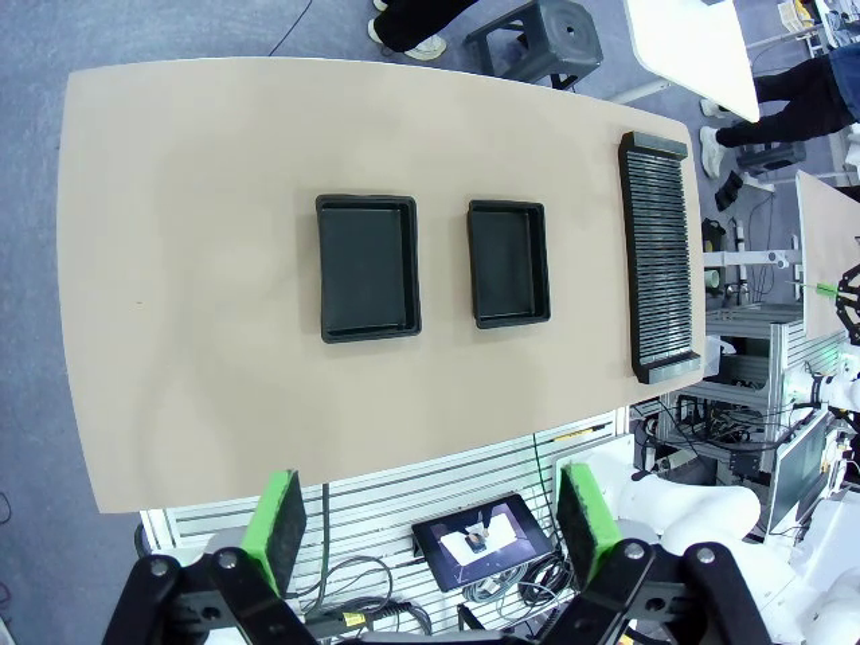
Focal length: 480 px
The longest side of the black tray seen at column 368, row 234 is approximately 7.4 in.
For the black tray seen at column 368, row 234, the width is 5.1 in.
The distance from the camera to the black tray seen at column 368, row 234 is 25.6 in.
